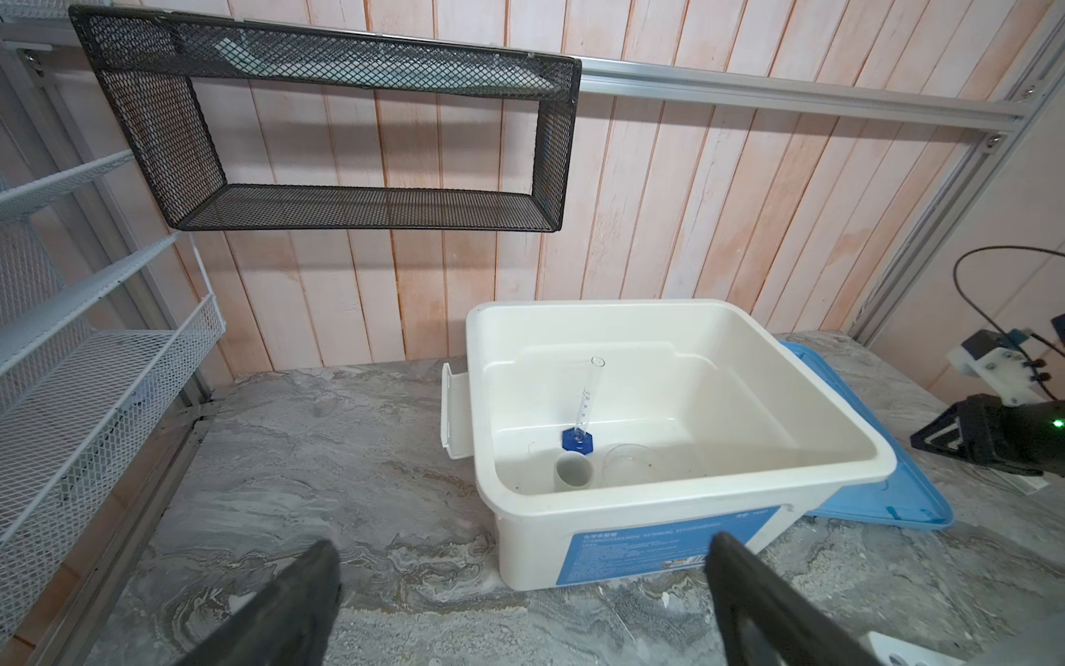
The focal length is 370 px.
<question>Moving the white bin seen at [756, 442] which way, left or right, would make it more off-centre in the picture? Format: JSON</question>
<answer>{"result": "right"}</answer>
<question>With columns numbered from the left edge, is the column shift that would bring the rack seen at [150, 49] to the centre negative or positive? Format: JSON</question>
<answer>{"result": "positive"}</answer>
<question>For someone behind the camera facing the same way, is the white bin seen at [756, 442] on their left-hand side? Format: JSON</question>
<answer>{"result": "no"}</answer>
